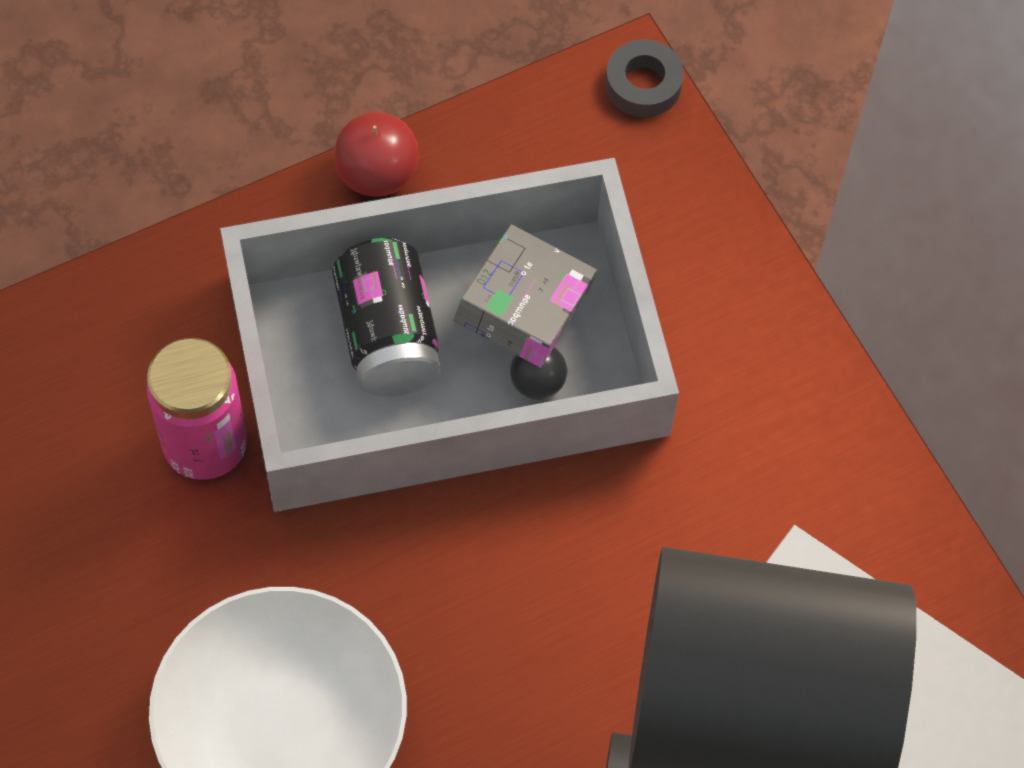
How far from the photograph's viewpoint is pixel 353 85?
9.089 feet

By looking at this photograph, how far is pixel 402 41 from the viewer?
279.8 cm

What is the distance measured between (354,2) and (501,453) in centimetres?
120.5

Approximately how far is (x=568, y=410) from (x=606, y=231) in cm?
18.0

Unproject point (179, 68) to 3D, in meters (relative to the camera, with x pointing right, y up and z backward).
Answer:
(-0.388, 0.368, -2.775)

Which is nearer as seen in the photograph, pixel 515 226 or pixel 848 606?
pixel 848 606

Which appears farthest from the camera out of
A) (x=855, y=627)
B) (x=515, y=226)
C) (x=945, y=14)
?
(x=945, y=14)

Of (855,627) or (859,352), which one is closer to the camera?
(855,627)

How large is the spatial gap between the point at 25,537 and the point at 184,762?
217 millimetres

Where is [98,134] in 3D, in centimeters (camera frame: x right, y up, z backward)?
(-47.5, 28.7, -273.5)

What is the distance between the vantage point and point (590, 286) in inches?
70.56

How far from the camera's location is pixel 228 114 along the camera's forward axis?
275.0 cm

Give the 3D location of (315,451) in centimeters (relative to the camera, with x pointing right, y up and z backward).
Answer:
(-13.9, -4.8, -168.5)

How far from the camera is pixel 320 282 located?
1824 mm

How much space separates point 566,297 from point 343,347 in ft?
0.583

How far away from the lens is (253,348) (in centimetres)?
171.8

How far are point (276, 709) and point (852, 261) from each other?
1.057 meters

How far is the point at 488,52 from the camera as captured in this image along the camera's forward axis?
2794mm

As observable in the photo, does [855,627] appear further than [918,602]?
No

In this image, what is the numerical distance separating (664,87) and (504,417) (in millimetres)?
344

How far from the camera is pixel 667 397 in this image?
1713mm

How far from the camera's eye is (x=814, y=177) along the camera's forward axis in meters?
2.731

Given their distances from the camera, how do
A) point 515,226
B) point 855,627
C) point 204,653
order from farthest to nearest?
1. point 515,226
2. point 204,653
3. point 855,627
